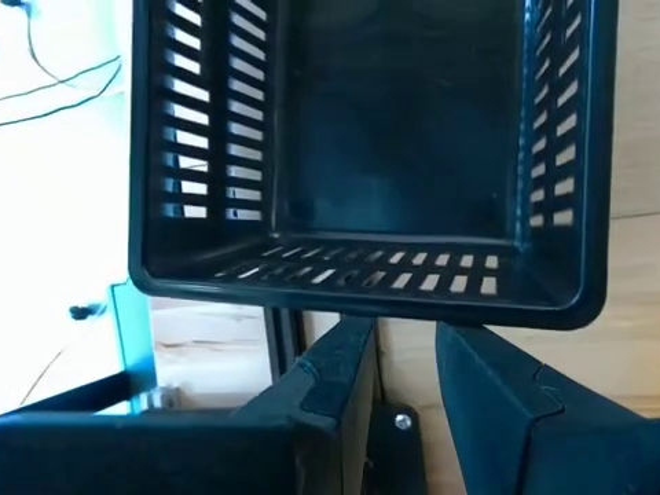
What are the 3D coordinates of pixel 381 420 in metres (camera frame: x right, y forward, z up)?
(0.033, 0.279, -0.109)

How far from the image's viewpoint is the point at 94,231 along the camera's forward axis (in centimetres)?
140.3

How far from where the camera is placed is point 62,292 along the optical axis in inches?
57.26

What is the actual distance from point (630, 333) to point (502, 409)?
240 millimetres

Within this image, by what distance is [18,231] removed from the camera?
150.2 cm

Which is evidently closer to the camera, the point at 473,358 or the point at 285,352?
the point at 473,358

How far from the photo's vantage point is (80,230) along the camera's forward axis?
1419 millimetres

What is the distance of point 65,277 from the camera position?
4.750 ft

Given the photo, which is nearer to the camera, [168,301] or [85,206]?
[168,301]

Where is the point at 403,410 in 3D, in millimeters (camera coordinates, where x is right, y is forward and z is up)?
(47, 277, -103)

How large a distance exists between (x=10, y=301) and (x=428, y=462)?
1.646m

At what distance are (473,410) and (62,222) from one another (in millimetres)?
1607

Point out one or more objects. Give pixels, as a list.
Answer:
- black basket (369,153)

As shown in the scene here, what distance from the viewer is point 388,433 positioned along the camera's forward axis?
278 millimetres

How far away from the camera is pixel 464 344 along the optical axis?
0.080 metres

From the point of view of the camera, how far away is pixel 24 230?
4.899 feet

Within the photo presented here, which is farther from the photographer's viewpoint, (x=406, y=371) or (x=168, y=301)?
(x=168, y=301)

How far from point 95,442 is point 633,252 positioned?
0.944 feet
